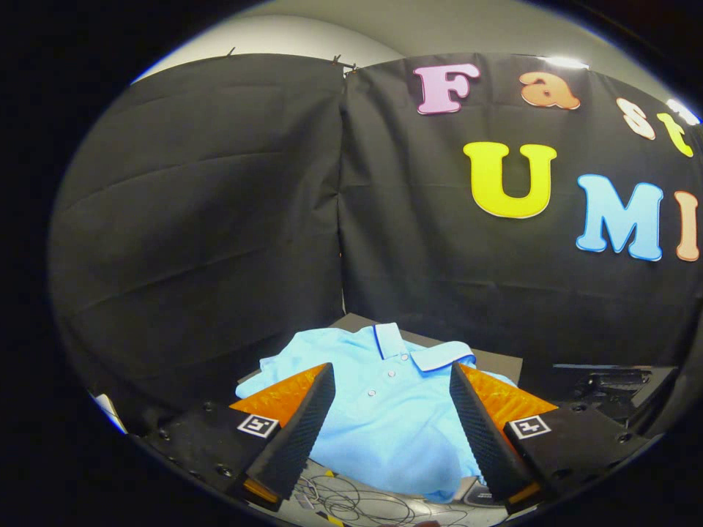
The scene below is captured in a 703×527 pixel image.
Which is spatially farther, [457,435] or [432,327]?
[432,327]

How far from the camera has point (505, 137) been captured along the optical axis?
1.957 ft

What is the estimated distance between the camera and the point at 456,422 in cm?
20.1

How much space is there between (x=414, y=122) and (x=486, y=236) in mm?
561

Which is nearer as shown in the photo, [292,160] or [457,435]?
[457,435]

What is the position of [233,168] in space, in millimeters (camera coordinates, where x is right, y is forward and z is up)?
(-401, 656, 349)

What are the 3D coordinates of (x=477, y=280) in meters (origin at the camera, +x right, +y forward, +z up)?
(0.448, 0.775, -0.069)

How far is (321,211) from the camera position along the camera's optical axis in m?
0.86

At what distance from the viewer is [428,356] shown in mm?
306

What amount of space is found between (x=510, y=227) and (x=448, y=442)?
76.3 cm

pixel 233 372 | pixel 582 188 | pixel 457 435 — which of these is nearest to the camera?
pixel 457 435

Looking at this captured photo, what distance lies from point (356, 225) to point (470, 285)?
1.621 feet

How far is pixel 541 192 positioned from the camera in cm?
57.9

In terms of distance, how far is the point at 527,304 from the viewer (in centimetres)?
66.9

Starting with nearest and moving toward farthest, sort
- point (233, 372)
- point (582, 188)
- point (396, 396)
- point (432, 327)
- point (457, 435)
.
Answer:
point (457, 435) < point (396, 396) < point (582, 188) < point (233, 372) < point (432, 327)

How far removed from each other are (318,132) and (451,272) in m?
0.80

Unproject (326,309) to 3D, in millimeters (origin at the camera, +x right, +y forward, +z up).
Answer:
(-101, 929, -204)

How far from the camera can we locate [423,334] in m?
0.93

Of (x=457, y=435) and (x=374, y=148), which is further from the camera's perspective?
(x=374, y=148)

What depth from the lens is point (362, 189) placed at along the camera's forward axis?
2.786 ft

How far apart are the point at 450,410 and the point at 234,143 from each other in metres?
0.94

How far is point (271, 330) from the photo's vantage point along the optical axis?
0.81m

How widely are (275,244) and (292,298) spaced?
0.23 m
